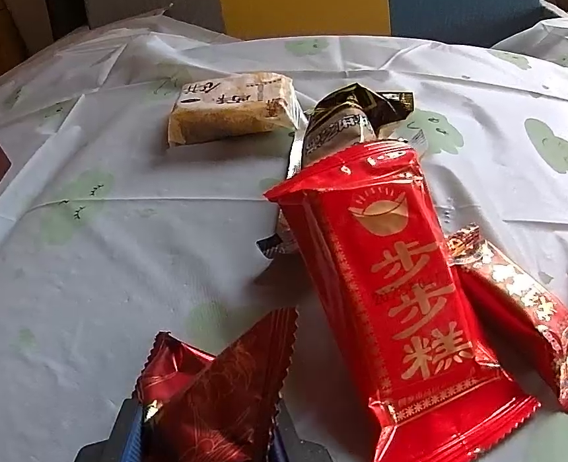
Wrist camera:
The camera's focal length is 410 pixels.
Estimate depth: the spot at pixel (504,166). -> About 21.0 cm.
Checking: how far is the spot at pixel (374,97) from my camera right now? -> About 19.2 cm.
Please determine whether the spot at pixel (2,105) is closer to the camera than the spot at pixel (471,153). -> No.
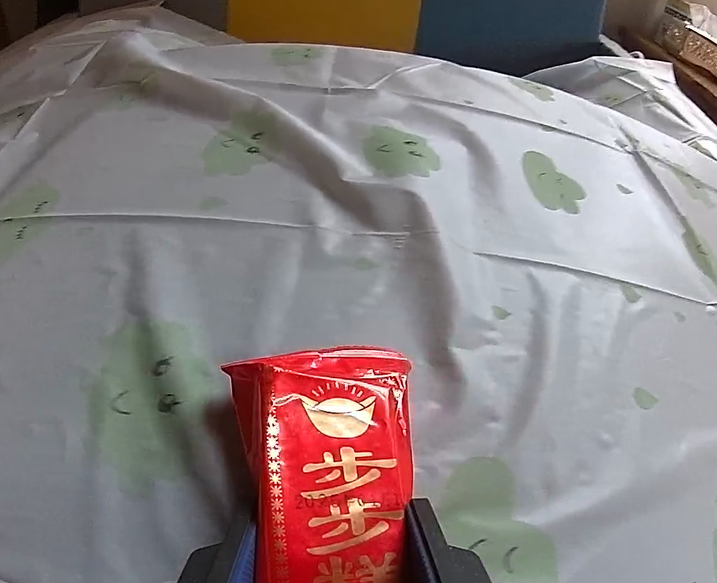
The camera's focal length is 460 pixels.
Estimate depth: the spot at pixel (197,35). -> About 66.1 cm.
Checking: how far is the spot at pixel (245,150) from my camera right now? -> About 24.7 cm.
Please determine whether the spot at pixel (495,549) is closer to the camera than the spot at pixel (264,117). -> Yes.
